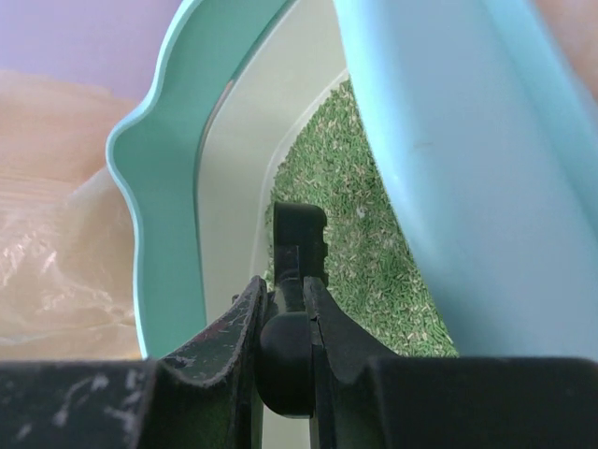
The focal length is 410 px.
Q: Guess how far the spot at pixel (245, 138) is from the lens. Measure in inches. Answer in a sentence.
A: Relative to the camera, the spot at pixel (245, 138) sits at a depth of 16.3in.
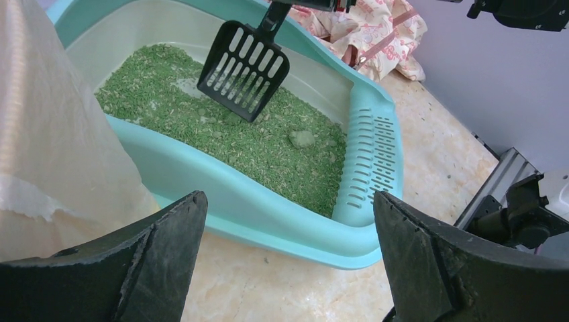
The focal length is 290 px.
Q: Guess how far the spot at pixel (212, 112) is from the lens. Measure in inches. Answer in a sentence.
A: Relative to the camera, the spot at pixel (212, 112) sits at a depth of 18.7in.
